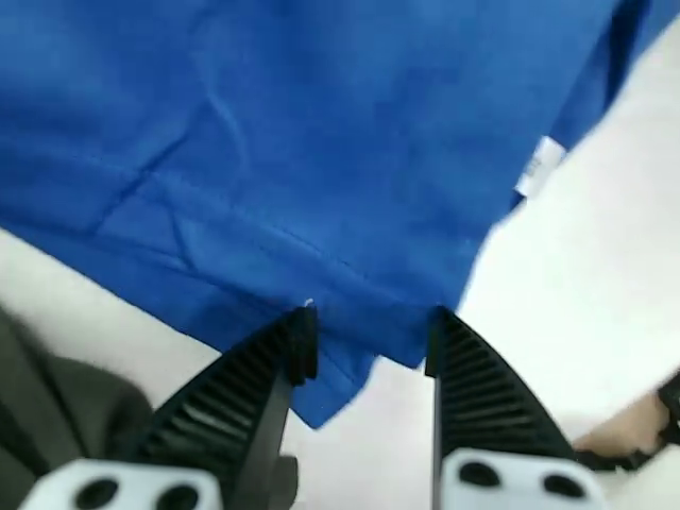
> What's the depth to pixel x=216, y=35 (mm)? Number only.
110
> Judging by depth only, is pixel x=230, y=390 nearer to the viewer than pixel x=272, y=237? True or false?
true
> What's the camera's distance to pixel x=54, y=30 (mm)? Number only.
101
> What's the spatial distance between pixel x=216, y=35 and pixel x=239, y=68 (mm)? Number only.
8
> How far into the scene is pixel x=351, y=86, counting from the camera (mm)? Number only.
115
